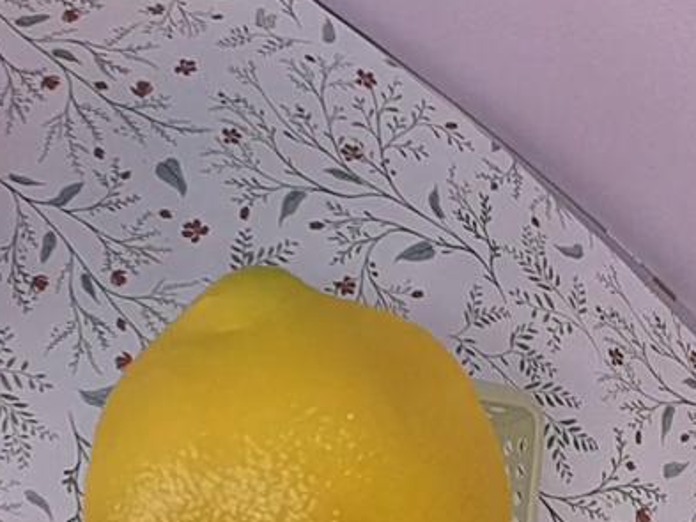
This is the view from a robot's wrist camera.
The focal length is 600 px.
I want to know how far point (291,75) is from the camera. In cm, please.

46.3 centimeters

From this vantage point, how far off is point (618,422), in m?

0.416 meters

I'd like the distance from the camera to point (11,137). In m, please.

0.386 meters

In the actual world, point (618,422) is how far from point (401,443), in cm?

41.5 centimeters

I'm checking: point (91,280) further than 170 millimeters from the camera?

Yes

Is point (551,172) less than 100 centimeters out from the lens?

Yes

